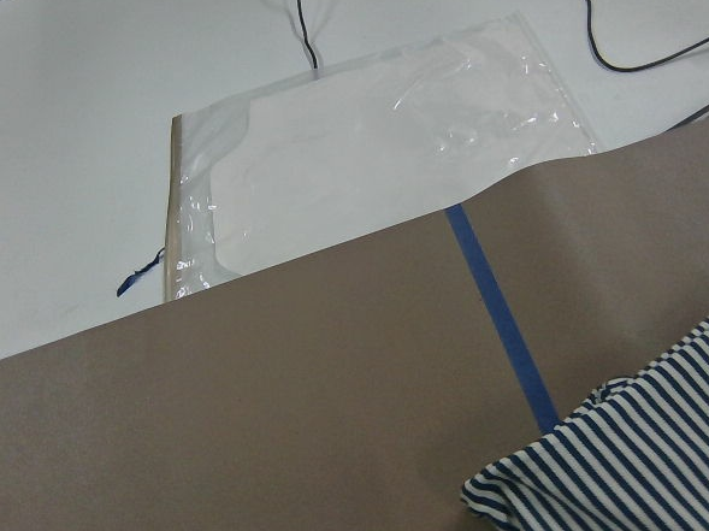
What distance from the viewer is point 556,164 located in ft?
1.068

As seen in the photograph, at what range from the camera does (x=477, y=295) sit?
0.296 metres

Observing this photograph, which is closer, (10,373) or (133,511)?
(133,511)

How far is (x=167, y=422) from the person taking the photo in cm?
30.2

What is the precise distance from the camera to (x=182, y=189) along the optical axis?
1.766 ft

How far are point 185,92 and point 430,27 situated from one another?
0.272 meters

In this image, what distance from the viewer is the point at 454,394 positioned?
27.2 centimetres

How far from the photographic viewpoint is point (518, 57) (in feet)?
1.751

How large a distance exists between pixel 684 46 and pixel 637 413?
1.347 ft

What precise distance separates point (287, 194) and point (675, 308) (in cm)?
33.2

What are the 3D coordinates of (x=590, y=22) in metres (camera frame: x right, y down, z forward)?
(0.228, -0.235, 0.536)

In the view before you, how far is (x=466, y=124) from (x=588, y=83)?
114mm

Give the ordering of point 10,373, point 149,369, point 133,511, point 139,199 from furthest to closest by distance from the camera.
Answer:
point 139,199 → point 10,373 → point 149,369 → point 133,511

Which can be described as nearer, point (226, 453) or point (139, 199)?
point (226, 453)

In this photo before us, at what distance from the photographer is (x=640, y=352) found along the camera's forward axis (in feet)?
0.856

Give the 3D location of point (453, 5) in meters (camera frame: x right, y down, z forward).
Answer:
(0.105, -0.277, 0.595)

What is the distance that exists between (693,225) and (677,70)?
268 mm

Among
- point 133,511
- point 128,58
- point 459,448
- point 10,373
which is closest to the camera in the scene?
point 459,448

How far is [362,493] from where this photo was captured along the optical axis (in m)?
0.260

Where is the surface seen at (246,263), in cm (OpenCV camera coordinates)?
(-9.1, -0.2, 47.4)

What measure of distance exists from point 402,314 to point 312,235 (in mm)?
192

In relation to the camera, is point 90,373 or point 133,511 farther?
point 90,373

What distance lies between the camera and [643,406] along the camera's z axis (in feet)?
0.762
